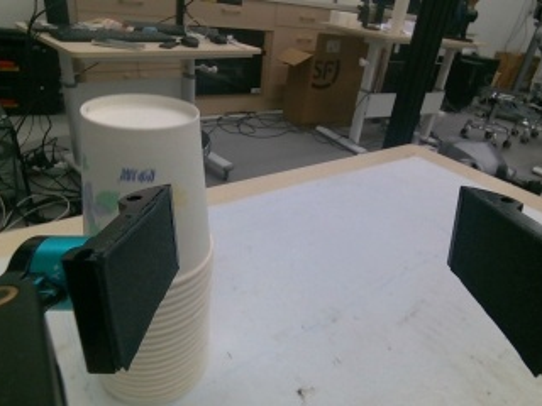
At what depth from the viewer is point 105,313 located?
69 mm

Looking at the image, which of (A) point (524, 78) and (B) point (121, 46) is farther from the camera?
(A) point (524, 78)

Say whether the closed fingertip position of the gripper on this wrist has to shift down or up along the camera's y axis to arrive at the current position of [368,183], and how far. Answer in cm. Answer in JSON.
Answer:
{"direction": "up", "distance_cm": 3.7}

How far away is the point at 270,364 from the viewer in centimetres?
26.8

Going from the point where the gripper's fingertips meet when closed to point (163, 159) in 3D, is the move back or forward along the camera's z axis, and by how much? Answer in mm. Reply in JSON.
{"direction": "forward", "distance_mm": 48}

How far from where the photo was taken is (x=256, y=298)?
32.3cm

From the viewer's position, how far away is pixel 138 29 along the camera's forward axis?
5.150 feet

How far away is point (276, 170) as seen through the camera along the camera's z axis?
208.0cm

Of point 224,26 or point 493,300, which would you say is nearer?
point 493,300

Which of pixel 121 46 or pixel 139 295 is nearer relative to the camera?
pixel 139 295

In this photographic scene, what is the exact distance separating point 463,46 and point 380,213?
2.36m

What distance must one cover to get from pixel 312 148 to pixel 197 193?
2.30m

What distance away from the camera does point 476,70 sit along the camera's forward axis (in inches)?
140.45

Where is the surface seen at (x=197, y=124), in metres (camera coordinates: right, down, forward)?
(-0.035, -0.037, 0.174)

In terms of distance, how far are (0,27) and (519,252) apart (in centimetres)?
293.7

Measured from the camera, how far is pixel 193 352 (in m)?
0.23

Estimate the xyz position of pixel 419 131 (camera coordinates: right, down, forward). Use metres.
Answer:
(1.159, -0.562, 2.832)

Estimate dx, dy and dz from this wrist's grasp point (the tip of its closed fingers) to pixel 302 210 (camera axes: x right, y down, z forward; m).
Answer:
(0.027, 0.002, 0.347)

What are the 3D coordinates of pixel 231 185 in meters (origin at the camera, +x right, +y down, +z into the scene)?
(-0.057, -0.026, 0.536)

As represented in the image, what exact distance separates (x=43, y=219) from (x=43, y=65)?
1326mm

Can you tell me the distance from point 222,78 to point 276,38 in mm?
514

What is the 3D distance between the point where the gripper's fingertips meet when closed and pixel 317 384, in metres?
0.19

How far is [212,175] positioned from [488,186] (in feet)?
4.89

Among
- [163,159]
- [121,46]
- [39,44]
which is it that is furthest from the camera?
[39,44]

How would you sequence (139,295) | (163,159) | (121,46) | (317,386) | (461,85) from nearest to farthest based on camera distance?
(139,295), (163,159), (317,386), (121,46), (461,85)

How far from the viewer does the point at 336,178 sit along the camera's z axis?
1.812 ft

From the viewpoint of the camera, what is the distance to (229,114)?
284.2 centimetres
